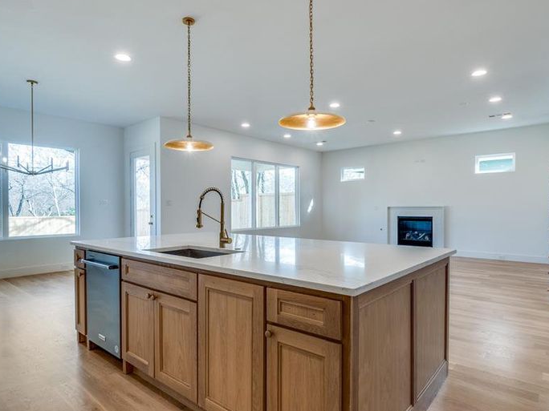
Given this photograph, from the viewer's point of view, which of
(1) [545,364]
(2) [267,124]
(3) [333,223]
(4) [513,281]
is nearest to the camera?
(1) [545,364]

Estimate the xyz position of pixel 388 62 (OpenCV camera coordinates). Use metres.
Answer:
(1.27, -1.59, 3.69)

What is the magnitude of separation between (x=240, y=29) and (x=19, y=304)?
4094 mm

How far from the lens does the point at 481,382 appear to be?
2.24 metres

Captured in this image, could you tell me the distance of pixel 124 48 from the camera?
3321 mm

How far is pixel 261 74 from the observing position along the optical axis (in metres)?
4.01

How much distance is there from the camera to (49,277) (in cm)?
546

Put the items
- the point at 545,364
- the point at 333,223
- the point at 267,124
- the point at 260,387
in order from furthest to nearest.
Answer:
the point at 333,223
the point at 267,124
the point at 545,364
the point at 260,387

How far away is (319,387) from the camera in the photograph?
1.31 m

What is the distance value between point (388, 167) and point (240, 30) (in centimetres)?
645

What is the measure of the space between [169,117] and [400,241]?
619cm

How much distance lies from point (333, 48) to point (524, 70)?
2.45 metres

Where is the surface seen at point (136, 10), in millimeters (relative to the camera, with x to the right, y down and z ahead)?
(-1114, -1575, 2696)

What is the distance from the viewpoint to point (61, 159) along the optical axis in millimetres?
5994

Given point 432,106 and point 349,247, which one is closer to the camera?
point 349,247

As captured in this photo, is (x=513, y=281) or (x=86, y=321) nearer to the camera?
(x=86, y=321)

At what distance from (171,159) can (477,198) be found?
21.5ft

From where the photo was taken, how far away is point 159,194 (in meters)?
5.82

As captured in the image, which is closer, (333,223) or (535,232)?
(535,232)

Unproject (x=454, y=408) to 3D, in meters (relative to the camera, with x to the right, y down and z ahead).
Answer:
(1.09, 1.23, 1.96)

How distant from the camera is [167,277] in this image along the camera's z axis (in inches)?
77.9

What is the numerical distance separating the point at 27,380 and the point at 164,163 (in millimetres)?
4100

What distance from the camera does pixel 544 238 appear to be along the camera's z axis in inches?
256
